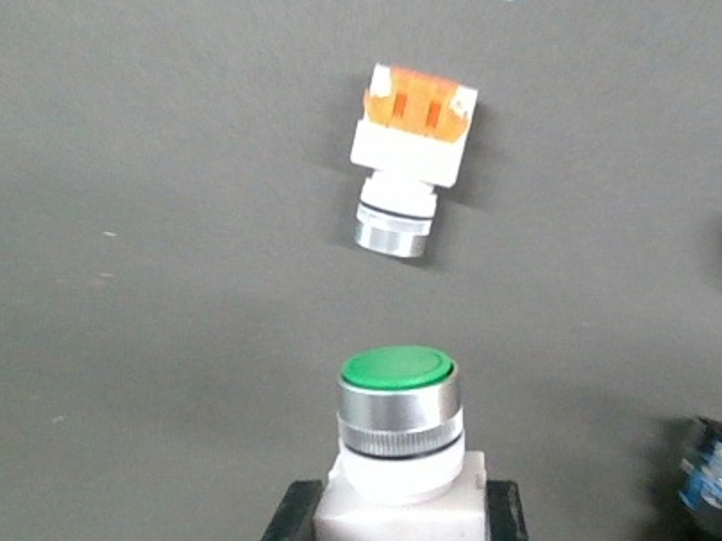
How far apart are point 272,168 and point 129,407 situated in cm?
12.2

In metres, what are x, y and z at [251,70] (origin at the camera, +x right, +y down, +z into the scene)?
(-0.041, -0.076, 0.272)

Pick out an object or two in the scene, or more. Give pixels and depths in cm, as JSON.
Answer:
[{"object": "table", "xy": [410, 179], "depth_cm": 24.4}, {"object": "green button", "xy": [399, 445], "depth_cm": 14.4}]

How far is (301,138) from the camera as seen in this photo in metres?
0.274

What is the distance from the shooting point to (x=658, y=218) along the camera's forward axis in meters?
0.255

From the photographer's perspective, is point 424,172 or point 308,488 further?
point 424,172

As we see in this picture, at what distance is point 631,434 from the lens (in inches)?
10.73

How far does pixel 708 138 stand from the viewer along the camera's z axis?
24.6 centimetres

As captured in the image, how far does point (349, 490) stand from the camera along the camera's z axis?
6.09 inches

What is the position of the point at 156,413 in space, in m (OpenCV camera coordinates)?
(-0.086, 0.061, 0.307)

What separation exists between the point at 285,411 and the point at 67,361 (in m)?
0.095

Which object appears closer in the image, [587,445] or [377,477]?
[377,477]

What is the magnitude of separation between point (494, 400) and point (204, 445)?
126 millimetres

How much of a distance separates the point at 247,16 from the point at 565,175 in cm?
13.4

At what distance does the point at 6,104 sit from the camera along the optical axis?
0.291 meters

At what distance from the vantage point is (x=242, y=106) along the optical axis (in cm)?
27.5

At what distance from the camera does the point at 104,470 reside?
1.040 ft

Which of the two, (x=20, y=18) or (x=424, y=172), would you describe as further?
(x=20, y=18)
